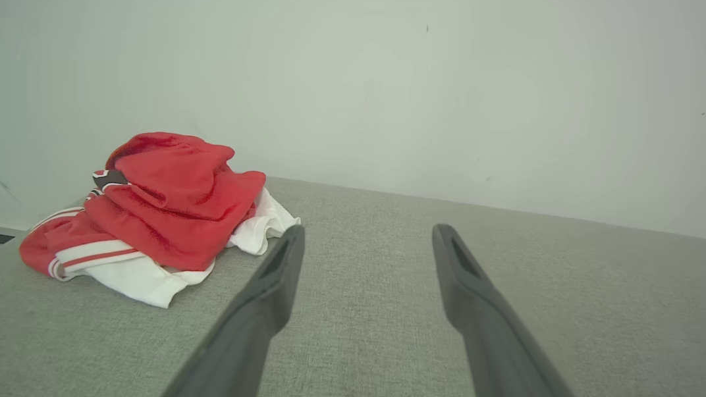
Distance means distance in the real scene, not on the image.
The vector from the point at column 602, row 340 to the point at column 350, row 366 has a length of 22 centimeters.
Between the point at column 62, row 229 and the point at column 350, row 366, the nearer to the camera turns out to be the point at column 350, row 366.
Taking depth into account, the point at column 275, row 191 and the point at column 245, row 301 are 38 centimeters apart.
